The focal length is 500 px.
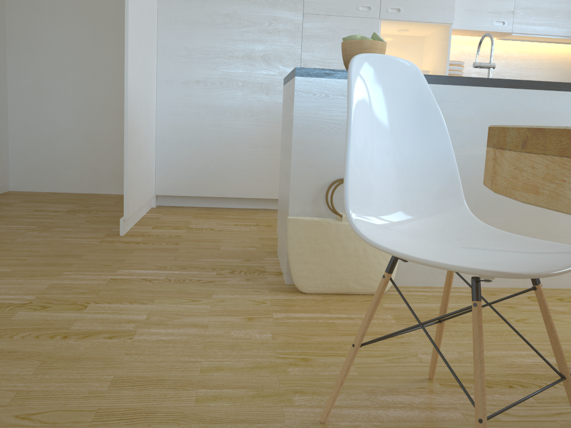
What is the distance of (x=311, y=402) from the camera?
132cm

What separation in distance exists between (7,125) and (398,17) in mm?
3409

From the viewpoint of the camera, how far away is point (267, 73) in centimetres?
380

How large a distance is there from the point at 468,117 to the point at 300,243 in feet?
3.05

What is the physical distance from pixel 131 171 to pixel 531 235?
2217 millimetres

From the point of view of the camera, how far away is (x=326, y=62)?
3823 millimetres

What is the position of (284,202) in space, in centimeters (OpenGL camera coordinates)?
(-1, 6, -242)

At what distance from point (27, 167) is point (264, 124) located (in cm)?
218

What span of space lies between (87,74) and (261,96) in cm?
161

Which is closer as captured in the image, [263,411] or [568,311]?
[263,411]

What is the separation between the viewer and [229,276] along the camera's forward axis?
2320mm

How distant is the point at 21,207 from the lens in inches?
145

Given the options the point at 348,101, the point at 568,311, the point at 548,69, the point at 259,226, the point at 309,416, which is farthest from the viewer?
the point at 548,69

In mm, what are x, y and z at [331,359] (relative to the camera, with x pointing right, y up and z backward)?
(143, -446, -1564)

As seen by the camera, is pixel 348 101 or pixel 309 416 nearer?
pixel 348 101

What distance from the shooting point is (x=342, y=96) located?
2.11 metres

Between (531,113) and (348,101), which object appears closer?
(348,101)

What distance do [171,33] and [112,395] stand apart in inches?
119

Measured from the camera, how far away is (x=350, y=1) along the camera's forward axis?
3.75m

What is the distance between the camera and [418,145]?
4.23 feet

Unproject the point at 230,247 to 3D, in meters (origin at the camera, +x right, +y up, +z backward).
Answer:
(-0.31, -0.19, -2.81)

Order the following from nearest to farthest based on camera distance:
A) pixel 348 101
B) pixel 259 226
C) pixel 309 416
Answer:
1. pixel 348 101
2. pixel 309 416
3. pixel 259 226

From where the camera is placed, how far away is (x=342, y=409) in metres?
1.30
